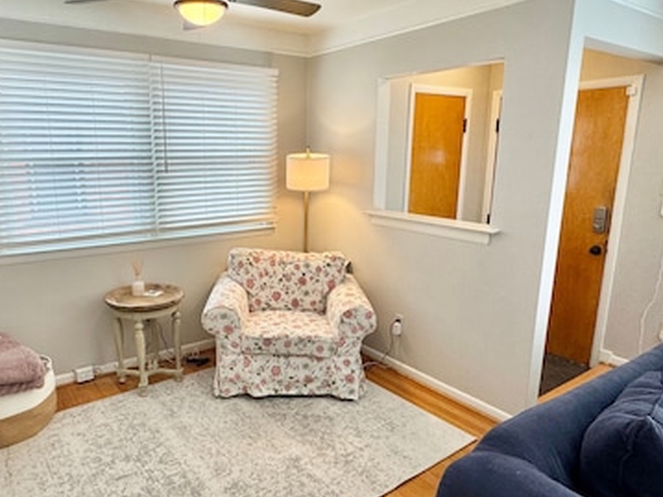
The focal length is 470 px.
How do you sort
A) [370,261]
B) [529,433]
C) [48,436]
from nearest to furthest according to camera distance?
[529,433]
[48,436]
[370,261]

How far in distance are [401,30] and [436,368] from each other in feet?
7.31

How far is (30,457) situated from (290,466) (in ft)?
4.41

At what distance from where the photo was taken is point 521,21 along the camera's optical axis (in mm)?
2606

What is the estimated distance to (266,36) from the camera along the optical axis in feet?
11.8

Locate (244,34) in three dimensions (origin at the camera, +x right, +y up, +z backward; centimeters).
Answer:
(-67, 160, -346)

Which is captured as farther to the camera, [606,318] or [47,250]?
[606,318]

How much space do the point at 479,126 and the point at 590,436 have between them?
134 inches

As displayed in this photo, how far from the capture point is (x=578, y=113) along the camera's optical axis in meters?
3.79

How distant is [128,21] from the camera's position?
2.91m

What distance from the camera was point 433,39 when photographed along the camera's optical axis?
3.00 meters

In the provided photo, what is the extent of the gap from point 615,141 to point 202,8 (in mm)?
2976

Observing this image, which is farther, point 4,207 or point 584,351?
point 584,351

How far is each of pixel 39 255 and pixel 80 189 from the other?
0.49 m

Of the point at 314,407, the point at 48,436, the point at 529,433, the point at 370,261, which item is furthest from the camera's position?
the point at 370,261

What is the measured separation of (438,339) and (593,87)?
2.12 metres

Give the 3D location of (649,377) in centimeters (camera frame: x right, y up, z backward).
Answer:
(94, -39, -158)

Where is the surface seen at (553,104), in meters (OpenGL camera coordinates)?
(1.08, 0.72, -2.54)

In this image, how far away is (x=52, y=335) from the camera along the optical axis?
2891mm

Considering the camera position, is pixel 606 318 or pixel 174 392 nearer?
pixel 174 392

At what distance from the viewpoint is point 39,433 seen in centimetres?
241

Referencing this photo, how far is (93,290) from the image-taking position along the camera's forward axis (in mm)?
3024

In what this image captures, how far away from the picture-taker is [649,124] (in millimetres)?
3420
